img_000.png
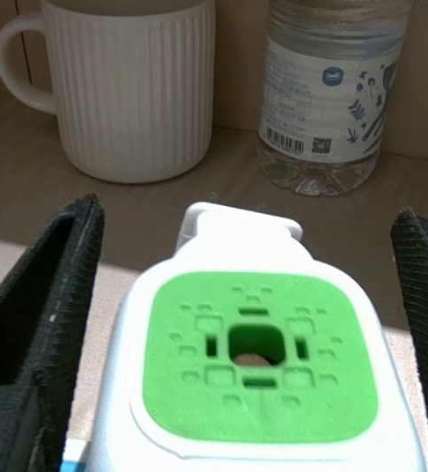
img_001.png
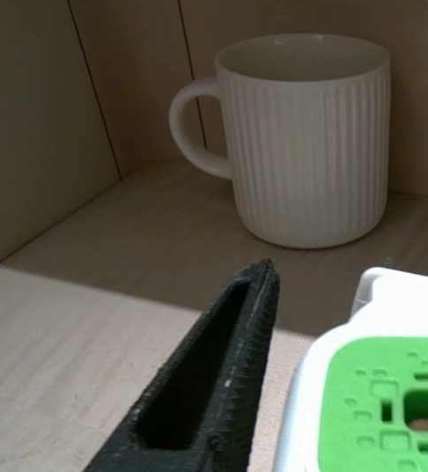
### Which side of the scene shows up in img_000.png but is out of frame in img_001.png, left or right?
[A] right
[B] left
[A]

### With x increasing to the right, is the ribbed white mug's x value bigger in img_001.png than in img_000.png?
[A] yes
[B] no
[A]

